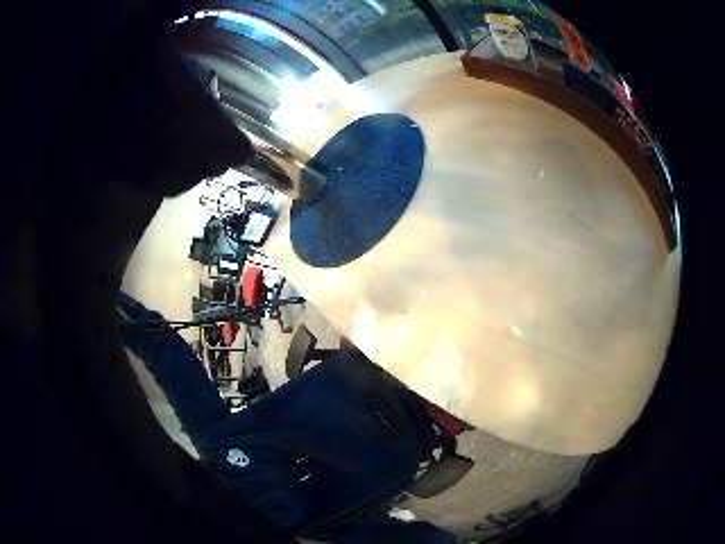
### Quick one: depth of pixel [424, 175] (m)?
approximately 0.217 m

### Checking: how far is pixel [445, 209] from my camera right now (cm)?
approximately 18.8 cm

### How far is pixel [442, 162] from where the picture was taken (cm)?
approximately 20.4 cm

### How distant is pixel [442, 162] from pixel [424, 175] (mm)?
approximately 30 mm

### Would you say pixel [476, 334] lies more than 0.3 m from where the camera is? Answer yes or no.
no

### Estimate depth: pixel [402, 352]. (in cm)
approximately 17.4 cm

